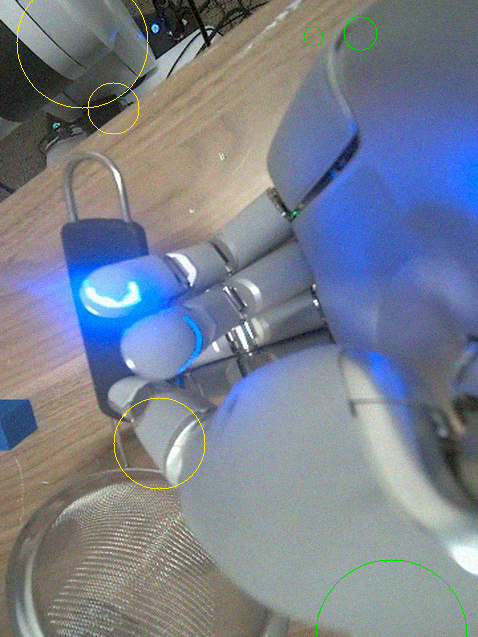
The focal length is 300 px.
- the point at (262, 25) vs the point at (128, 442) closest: the point at (262, 25)
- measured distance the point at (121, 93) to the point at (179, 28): 20.3 cm
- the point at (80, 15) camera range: 32.1 cm
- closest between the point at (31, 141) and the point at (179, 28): the point at (179, 28)
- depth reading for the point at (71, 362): 21.8 cm
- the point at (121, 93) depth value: 70.2 cm
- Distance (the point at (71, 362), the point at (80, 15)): 38.3 cm
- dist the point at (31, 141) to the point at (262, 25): 93.1 cm
